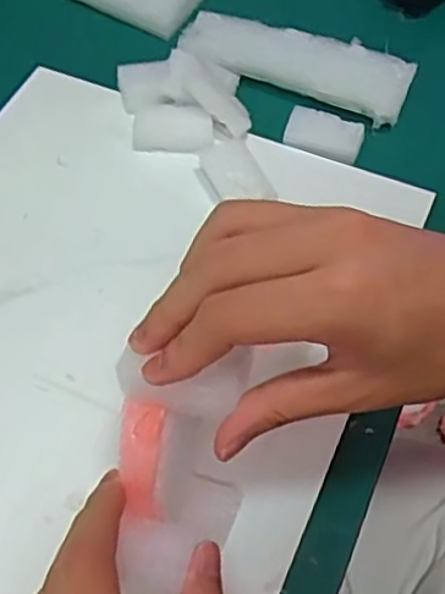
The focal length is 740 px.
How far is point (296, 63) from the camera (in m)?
0.522
